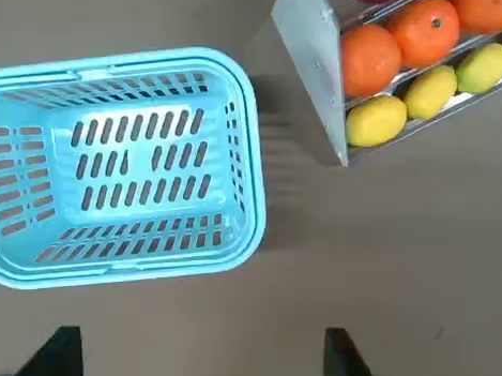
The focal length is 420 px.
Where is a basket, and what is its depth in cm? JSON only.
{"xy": [110, 169], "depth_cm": 61.1}
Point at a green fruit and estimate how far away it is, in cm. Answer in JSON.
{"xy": [486, 65], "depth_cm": 52.2}
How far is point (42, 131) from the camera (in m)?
0.58
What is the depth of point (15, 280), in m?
0.45
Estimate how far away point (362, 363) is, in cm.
11.4
